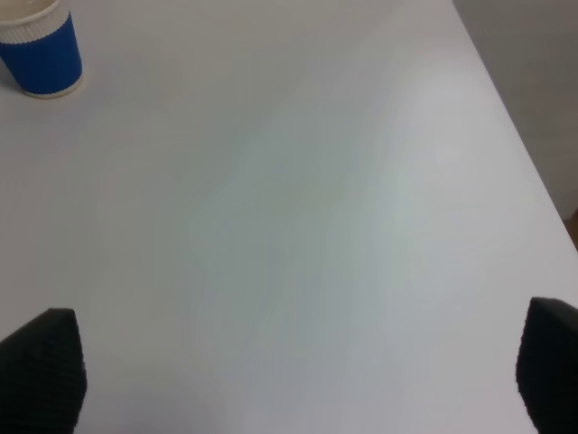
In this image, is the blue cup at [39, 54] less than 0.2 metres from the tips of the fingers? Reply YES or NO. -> NO
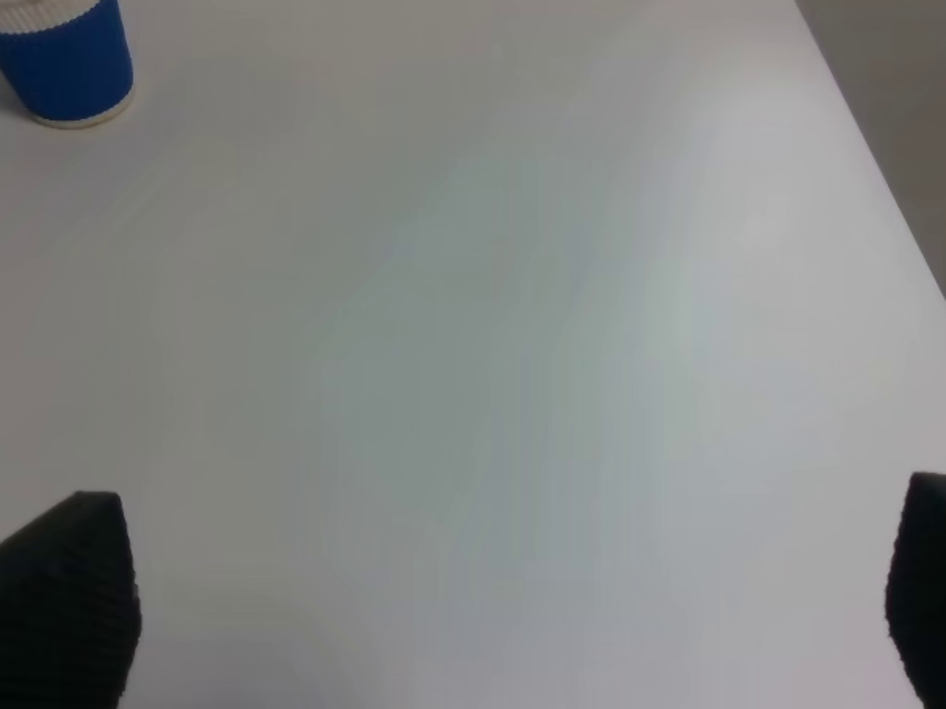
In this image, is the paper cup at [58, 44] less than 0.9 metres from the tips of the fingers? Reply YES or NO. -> YES
